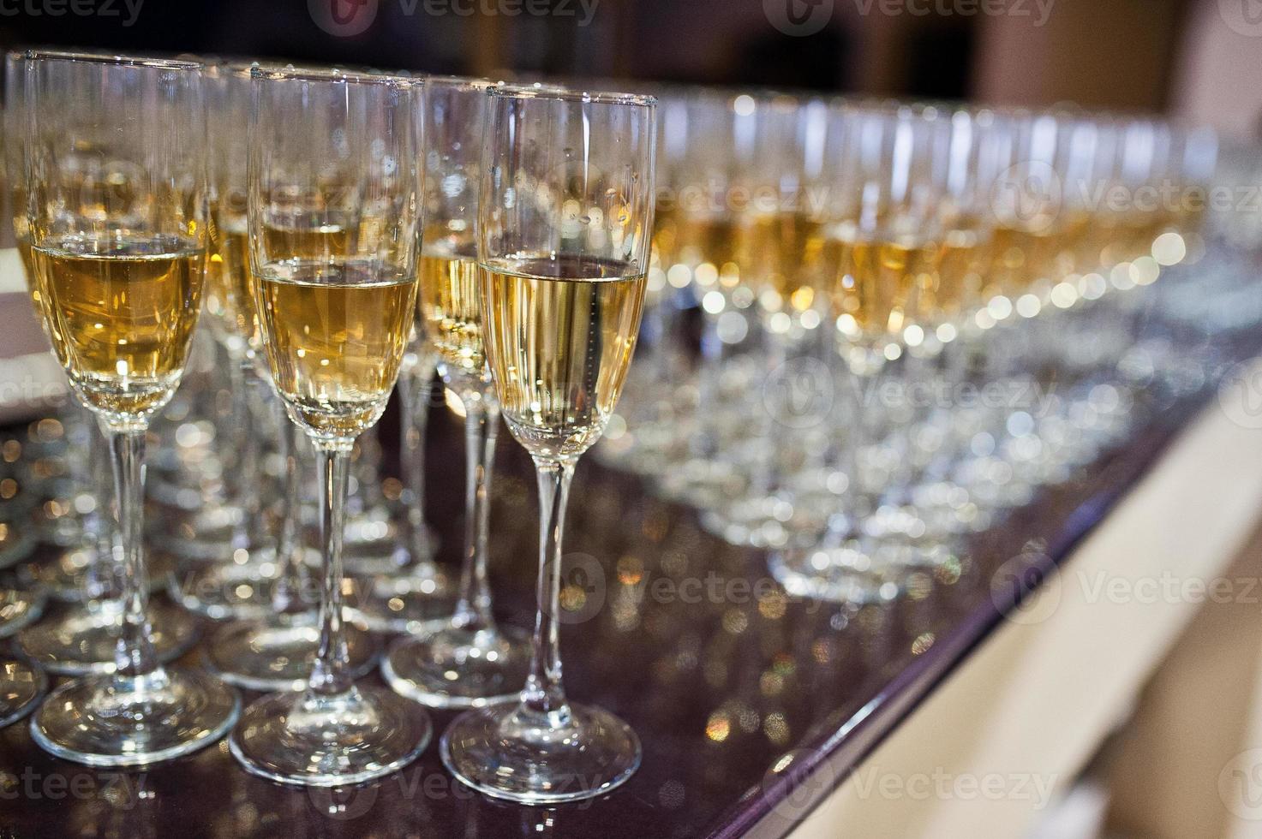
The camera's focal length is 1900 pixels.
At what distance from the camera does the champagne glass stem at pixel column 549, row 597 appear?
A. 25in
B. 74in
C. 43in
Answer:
A.
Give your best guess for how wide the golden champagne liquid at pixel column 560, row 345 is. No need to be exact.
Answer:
2in
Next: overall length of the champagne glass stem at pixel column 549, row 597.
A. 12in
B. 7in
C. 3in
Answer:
C.
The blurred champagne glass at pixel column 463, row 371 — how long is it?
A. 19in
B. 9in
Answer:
B.
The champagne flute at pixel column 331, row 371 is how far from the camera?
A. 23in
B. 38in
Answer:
A.
